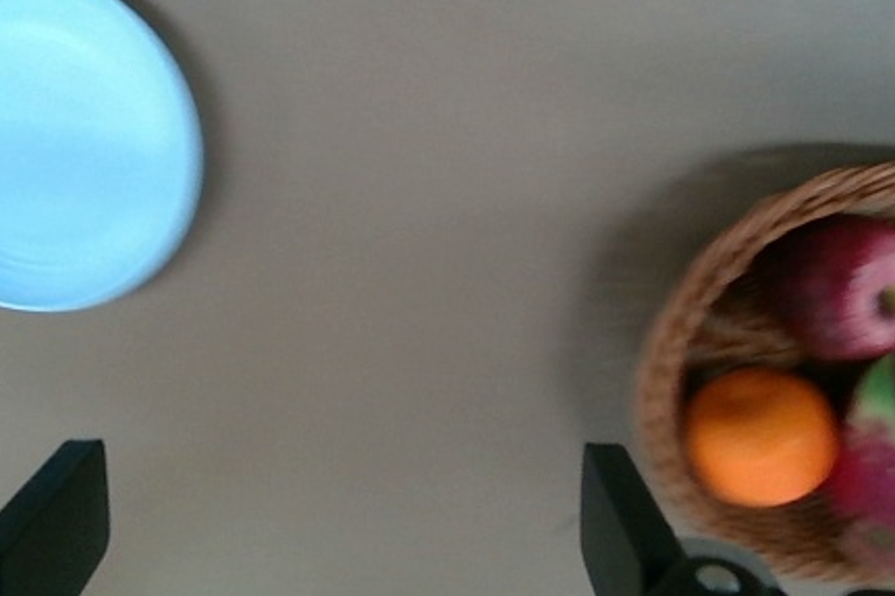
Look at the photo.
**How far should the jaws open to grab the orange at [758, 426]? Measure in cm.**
The orange at [758, 426]: about 7.7 centimeters.

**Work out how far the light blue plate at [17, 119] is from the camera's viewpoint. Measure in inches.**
That's 17.8 inches.

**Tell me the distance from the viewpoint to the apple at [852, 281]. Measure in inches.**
Approximately 14.7 inches.

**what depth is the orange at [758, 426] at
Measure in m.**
The camera is 0.414 meters from the orange at [758, 426].

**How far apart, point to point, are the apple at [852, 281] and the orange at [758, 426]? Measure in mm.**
About 93 millimeters.

